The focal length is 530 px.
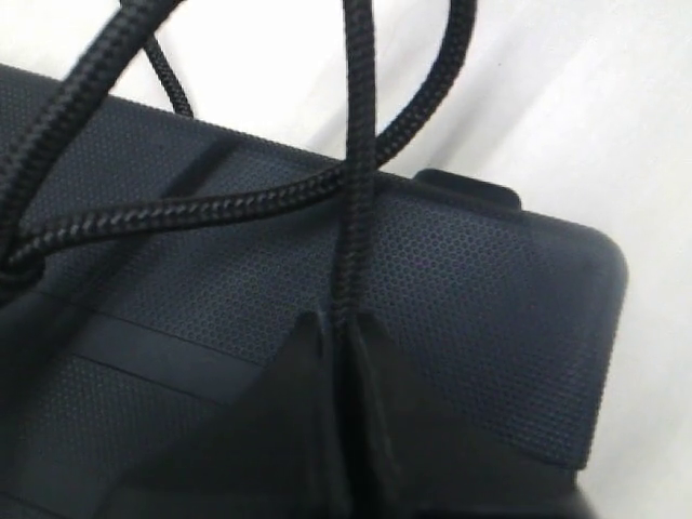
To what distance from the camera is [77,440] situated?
125mm

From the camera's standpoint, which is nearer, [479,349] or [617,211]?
[479,349]

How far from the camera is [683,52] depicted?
19.9cm

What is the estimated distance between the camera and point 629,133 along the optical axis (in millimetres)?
195

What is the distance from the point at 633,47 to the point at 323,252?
153mm

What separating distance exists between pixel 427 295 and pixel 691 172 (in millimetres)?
129

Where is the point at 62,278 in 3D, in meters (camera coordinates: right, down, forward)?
(-0.069, 0.010, 0.131)

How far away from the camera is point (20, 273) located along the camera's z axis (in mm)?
106

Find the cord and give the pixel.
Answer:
(216, 205)

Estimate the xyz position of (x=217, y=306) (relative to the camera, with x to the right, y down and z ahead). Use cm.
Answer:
(-3.0, 1.7, 12.7)

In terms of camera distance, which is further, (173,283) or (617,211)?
(617,211)

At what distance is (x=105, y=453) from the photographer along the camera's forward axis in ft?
0.41

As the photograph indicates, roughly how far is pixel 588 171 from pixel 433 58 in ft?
0.23

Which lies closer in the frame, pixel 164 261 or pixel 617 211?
pixel 164 261

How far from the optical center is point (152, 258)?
13.0cm

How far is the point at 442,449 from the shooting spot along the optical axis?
6.5cm

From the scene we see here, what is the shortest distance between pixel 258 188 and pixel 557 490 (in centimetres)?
9.5

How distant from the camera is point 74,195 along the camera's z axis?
0.437 ft
